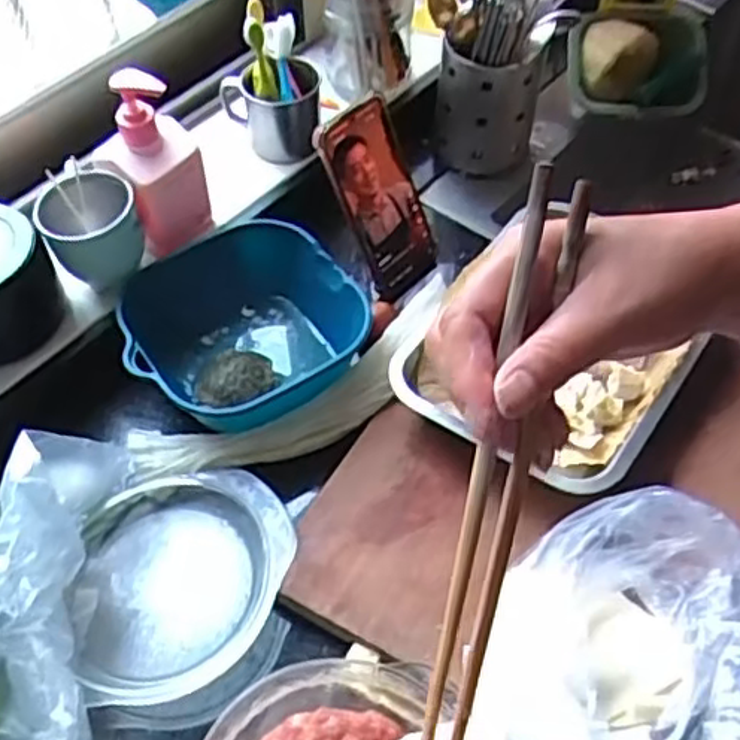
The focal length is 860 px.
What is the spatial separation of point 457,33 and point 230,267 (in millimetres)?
304

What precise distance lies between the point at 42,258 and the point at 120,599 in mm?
280

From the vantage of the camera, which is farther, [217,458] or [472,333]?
[217,458]

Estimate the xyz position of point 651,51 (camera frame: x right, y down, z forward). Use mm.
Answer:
(268, -304, 847)

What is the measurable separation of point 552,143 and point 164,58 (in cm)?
40.2

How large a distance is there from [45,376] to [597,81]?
585 millimetres

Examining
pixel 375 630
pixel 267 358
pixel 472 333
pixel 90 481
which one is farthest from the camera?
pixel 267 358

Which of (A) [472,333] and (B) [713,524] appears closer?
(A) [472,333]

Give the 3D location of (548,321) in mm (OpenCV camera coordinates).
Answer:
(64, -17, 314)

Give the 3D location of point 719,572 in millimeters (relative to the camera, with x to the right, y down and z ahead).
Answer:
(218, 126, 544)

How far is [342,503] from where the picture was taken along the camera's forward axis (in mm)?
627

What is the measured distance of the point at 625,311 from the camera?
0.311m

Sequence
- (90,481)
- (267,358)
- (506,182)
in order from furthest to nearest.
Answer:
(506,182) → (267,358) → (90,481)

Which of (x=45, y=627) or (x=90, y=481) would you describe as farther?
(x=90, y=481)

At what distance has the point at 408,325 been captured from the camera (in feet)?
2.267

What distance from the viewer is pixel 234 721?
50.5cm

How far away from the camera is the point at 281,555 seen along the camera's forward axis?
0.586m

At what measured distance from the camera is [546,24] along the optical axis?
2.494 ft

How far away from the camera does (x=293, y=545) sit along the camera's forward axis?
1.945 ft

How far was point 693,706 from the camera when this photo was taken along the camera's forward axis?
508mm

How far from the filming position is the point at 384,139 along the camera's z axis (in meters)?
0.738

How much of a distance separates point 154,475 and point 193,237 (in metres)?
0.219

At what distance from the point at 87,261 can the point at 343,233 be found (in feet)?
0.915
